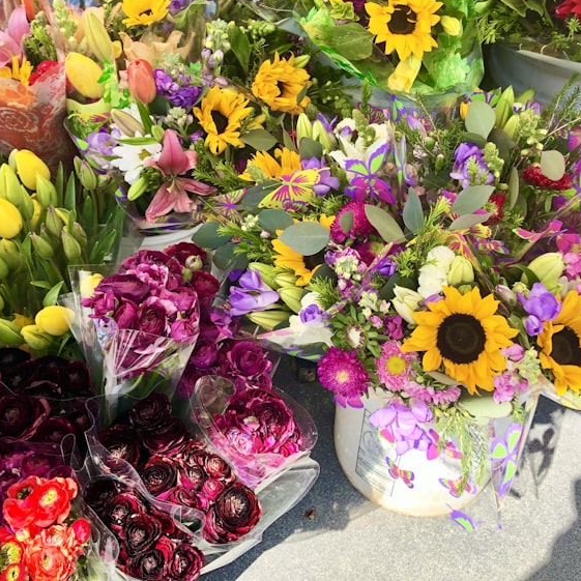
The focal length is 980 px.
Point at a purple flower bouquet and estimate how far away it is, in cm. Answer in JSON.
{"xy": [252, 427], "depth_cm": 127.1}
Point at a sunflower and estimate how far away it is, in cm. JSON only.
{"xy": [462, 338], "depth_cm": 117.1}
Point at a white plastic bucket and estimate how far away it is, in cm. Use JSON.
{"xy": [554, 79], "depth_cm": 160.3}
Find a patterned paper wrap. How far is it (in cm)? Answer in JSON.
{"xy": [20, 112], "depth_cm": 136.0}
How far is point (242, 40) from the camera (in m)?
1.477
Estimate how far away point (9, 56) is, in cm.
141.4
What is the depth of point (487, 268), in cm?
123.3
